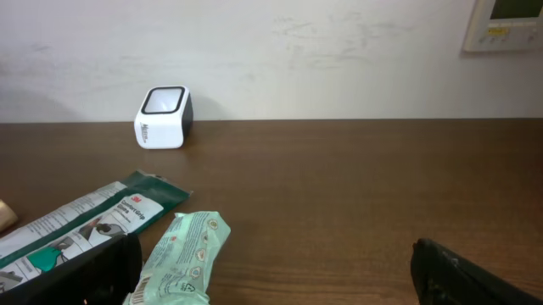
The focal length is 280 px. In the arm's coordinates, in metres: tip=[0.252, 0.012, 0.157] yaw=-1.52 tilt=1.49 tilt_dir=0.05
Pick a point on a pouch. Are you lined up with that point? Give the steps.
Pouch: at (180, 257)
Going straight down, the gripper lands: below the image
Error right in the image: about -0.091 m
Error up in the image: about 0.112 m
Image right, in the arm's axes = (cos(yaw), sin(yaw)) = (cos(-1.52), sin(-1.52)) = (0.051, -0.999)
Image up, in the arm's axes = (-sin(yaw), cos(yaw)) = (0.999, 0.051)
Move = error right * image right + error up * image up = -0.091 * (0.051, -0.999) + 0.112 * (0.999, 0.051) = (0.107, 0.097) m
Goal = tip + move = (0.252, 0.012) + (0.107, 0.097) = (0.359, 0.109) m
Distance to move = sqrt(0.107^2 + 0.097^2) = 0.144 m
Lined up (within 0.02 m)? 0.144 >= 0.02, so no
